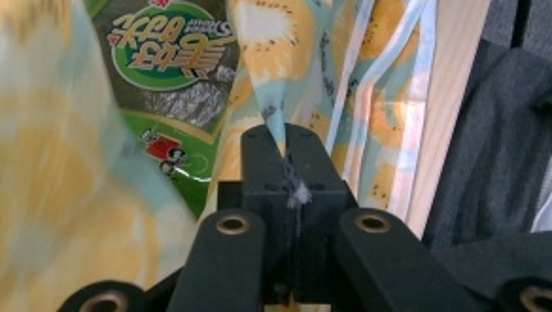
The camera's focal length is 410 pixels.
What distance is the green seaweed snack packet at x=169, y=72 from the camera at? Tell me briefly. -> The distance between the lens and the green seaweed snack packet at x=169, y=72 is 181 millimeters.
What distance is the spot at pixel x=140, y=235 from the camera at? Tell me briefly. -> The distance between the lens and the spot at pixel x=140, y=235 is 149 millimeters.
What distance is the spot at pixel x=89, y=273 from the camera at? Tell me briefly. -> The distance between the lens and the spot at pixel x=89, y=273 is 138 millimeters.
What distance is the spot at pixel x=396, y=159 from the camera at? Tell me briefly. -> The distance between the lens and the spot at pixel x=396, y=159 is 179 millimeters.
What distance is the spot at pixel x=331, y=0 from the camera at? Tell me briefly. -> The distance between the lens and the spot at pixel x=331, y=0 is 128 millimeters.
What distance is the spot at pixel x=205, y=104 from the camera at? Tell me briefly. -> The distance between the lens and the spot at pixel x=205, y=104 is 174 millimeters.
